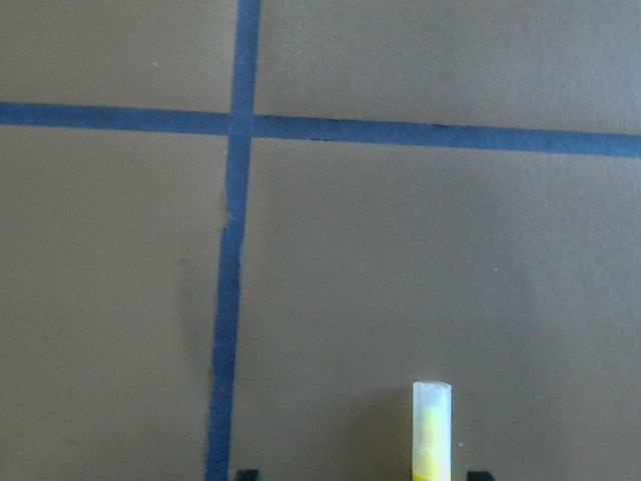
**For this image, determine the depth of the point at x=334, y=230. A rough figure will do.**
204 millimetres

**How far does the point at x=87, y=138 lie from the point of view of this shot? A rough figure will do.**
203 millimetres

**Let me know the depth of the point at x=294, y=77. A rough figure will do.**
208 millimetres

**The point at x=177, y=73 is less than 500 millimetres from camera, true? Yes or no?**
yes

